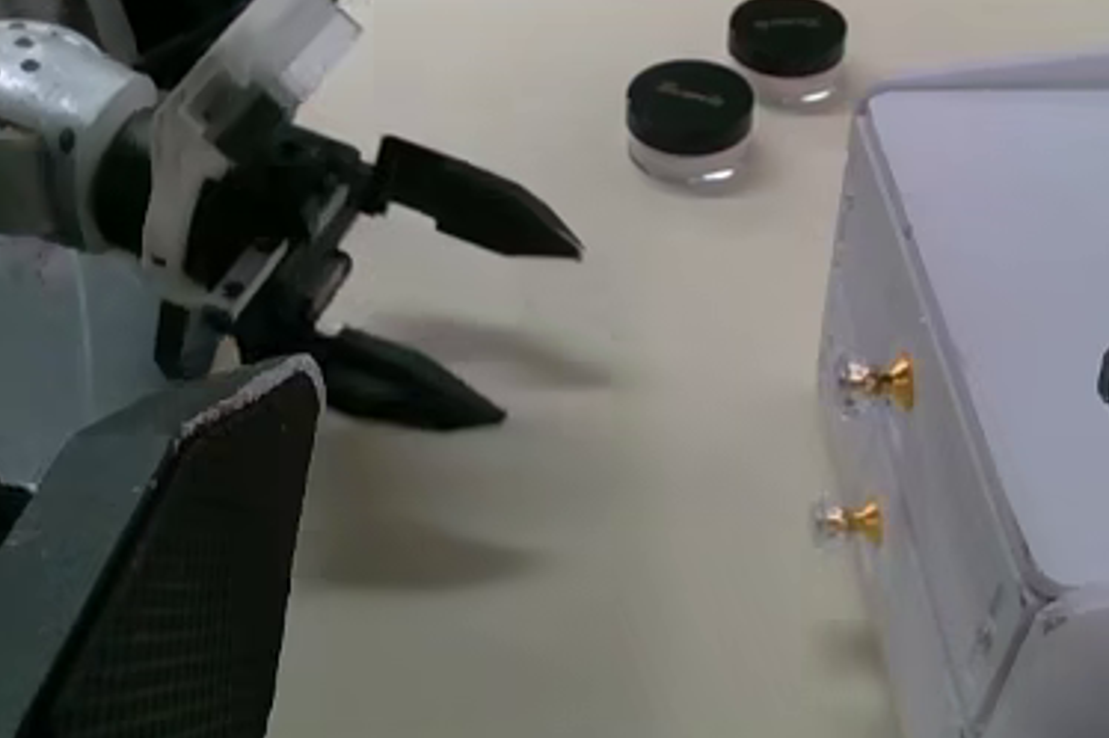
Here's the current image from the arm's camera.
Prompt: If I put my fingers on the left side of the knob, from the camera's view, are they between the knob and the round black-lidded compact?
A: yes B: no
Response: A

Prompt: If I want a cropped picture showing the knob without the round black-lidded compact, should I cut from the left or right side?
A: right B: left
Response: B

